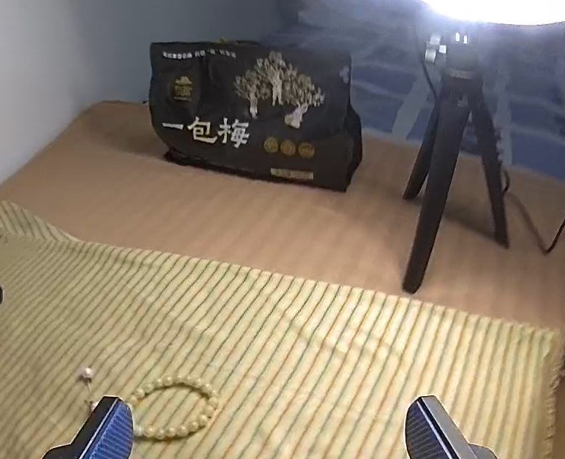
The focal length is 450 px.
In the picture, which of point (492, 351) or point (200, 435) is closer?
point (200, 435)

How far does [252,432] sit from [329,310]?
11.5 centimetres

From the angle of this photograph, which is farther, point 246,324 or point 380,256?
point 380,256

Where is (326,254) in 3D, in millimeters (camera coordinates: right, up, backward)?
(39, -22, -392)

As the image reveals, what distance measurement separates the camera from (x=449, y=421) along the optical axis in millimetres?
95

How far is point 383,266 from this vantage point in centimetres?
37.9

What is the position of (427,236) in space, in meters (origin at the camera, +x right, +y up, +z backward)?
(0.115, -0.004, -0.347)

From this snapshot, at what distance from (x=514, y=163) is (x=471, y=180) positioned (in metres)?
0.108

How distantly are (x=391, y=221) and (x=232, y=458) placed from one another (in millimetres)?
272

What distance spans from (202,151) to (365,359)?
0.313m

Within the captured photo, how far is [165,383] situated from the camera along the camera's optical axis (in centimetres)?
29.0

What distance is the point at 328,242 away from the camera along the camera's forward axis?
406 millimetres

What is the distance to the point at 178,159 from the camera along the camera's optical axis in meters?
0.542

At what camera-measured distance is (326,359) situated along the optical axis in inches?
11.86

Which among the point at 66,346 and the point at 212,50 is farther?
the point at 212,50

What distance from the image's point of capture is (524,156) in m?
0.550

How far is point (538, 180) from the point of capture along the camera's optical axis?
475 millimetres

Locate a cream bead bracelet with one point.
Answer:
(176, 406)
